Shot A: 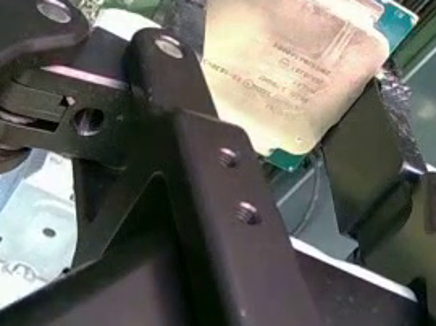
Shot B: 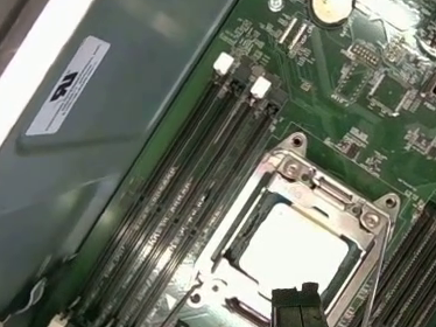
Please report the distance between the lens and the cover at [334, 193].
8.8 inches
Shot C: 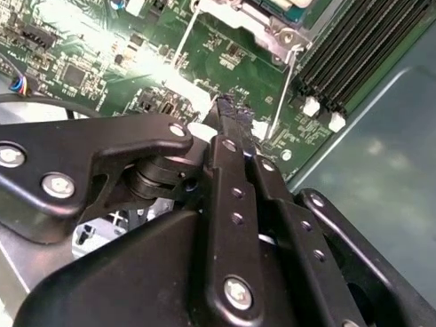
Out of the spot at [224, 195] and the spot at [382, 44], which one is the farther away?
the spot at [382, 44]
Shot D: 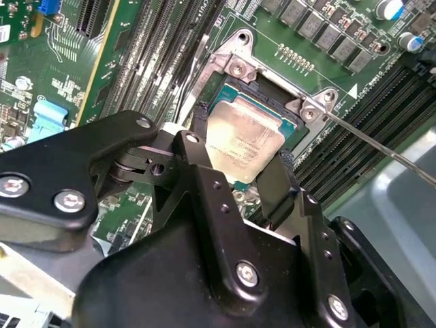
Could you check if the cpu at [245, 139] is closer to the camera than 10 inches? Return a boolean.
true
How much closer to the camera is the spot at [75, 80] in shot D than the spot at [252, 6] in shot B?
3.0 inches
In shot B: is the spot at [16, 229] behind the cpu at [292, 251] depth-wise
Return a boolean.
false
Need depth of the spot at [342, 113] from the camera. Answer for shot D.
6.0 inches
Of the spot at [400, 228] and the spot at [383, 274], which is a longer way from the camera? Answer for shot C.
the spot at [400, 228]
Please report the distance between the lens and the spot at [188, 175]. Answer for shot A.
3.2 inches
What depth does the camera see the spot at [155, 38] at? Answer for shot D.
5.2 inches
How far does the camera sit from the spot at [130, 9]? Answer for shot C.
6.8 inches
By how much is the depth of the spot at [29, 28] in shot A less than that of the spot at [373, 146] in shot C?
4.3 inches
